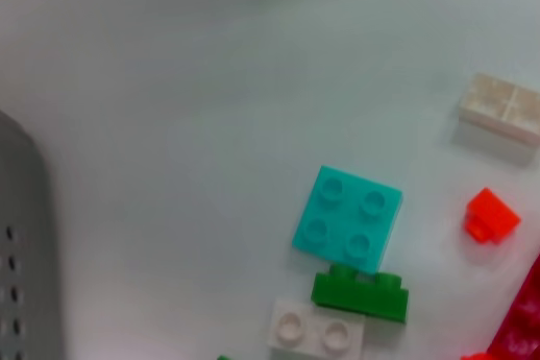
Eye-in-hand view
Of the two objects the small red block at 490,219 and the teal block at 347,221, which is shorter lengthwise in real life?
The small red block.
Left or right: which way does the white block at 308,329 travel to reach the small red block at 490,219 in this shot?
Right.
Across the image, toward the small red block at 490,219, which way does the green block at 382,297 need to go? Left or right?
Right.
Going from the teal block at 347,221 to the small red block at 490,219, what are the camera-frame left/right, up/down and forward/back distances? Roughly is fine.
2 inches right, 0 inches up, 0 inches back.
The teal block at 347,221 remains still. In the picture, must the green block at 382,297 travel down or up to get to it?
Up.
